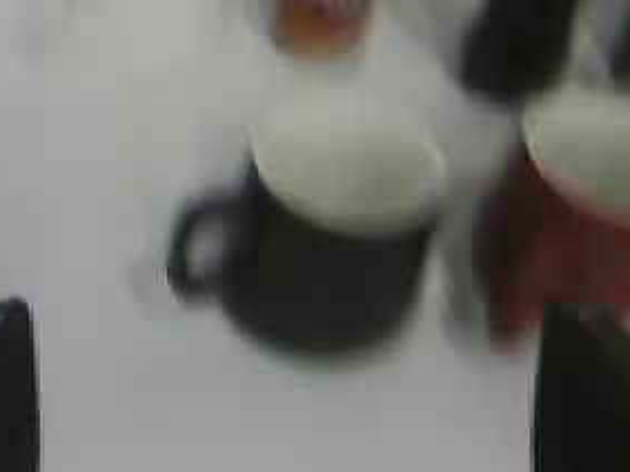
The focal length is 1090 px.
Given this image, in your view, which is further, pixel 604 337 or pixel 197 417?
pixel 197 417

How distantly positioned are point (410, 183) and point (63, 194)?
17.0 centimetres

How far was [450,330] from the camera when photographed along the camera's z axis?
494 mm

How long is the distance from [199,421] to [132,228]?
0.109 m

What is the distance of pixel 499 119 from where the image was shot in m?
0.618

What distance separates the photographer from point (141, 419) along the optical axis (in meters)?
0.433

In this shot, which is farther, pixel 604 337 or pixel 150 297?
pixel 150 297

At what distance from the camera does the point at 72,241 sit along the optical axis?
493 millimetres

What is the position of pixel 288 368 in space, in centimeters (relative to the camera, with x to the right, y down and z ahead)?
(-1.1, 5.4, 46.3)

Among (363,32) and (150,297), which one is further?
(363,32)

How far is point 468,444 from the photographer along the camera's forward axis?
17.84 inches

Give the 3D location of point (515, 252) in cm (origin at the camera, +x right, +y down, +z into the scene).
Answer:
(8.4, 0.6, 47.3)

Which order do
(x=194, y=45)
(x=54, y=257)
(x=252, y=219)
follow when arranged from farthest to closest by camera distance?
1. (x=194, y=45)
2. (x=54, y=257)
3. (x=252, y=219)

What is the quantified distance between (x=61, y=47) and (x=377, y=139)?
0.223 m

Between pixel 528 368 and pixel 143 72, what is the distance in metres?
0.257

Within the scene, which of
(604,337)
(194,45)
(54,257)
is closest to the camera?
(604,337)

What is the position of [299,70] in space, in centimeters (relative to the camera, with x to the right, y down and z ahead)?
(-0.9, -9.5, 62.3)

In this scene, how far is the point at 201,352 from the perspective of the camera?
0.461m

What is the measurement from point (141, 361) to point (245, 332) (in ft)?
0.153

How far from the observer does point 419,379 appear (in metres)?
0.472

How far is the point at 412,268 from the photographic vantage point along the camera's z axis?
44.0 centimetres

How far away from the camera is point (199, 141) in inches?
22.07

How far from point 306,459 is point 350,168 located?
0.121m
